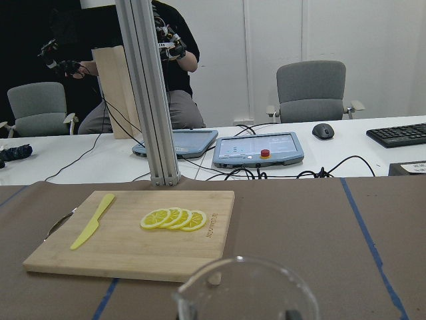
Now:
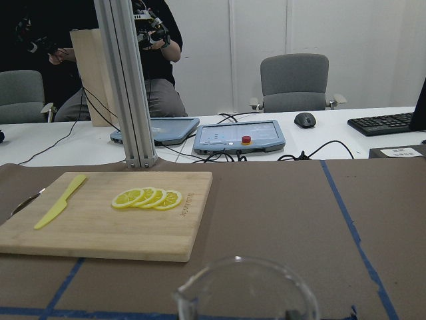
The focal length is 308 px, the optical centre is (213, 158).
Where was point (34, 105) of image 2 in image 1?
[56, 116]
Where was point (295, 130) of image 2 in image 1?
[313, 141]
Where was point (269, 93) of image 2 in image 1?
[285, 100]
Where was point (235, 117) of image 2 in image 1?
[253, 128]
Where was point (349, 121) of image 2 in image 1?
[367, 132]
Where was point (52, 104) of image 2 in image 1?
[74, 114]
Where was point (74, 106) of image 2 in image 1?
[96, 119]
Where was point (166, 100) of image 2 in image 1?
[184, 111]
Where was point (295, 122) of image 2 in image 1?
[313, 133]
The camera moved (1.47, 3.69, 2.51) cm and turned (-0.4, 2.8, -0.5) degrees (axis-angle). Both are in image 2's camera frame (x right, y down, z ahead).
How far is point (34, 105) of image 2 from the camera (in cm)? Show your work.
Same point in image 1: (56, 116)
Lens distortion: small
Without the rotation = (56, 116) rotated by (0.4, -2.8, 0.5) degrees = (37, 111)
Shift in y = 111 - 105 = 6 px, too small to triangulate
Depth ≈ 244.9 cm
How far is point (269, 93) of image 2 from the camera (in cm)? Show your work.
Same point in image 1: (285, 100)
Lens distortion: small
Without the rotation = (285, 100) rotated by (0.4, -2.8, 0.5) degrees = (270, 99)
Shift in y = 99 - 93 = 6 px, too small to triangulate
Depth ≈ 211.1 cm
